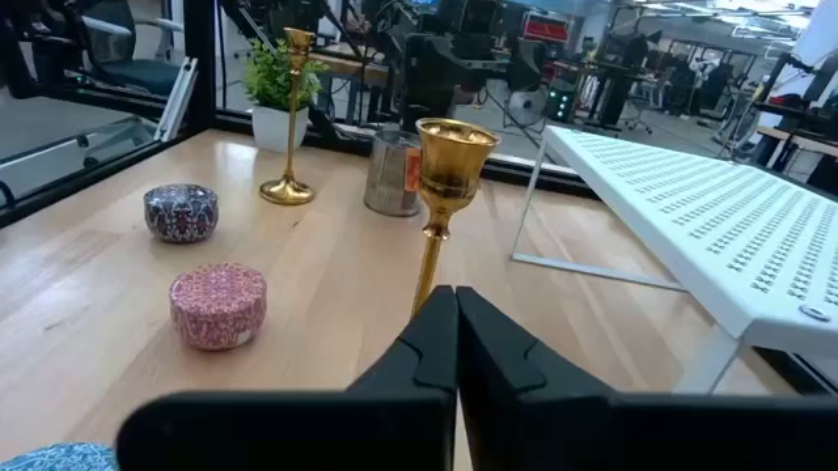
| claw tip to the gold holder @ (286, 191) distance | 448 millimetres. |
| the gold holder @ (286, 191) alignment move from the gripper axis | Left: 172 millimetres; down: 77 millimetres. |
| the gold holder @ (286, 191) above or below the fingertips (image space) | Above. |
